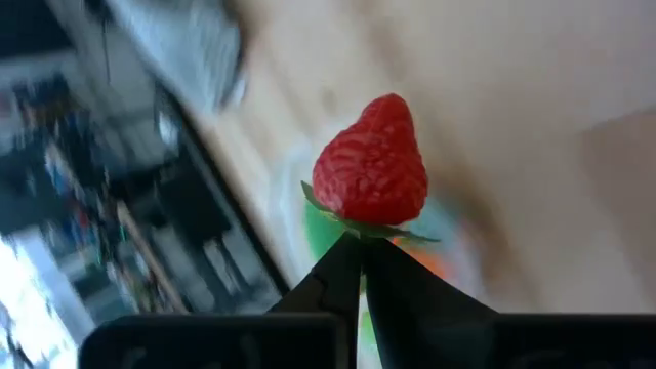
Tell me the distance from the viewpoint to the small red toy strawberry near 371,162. Roughly 9.1 centimeters from the viewpoint.
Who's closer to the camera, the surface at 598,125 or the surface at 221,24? The surface at 598,125 is nearer the lens.
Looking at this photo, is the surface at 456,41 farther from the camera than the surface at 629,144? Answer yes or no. yes
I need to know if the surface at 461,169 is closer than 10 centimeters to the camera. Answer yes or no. no
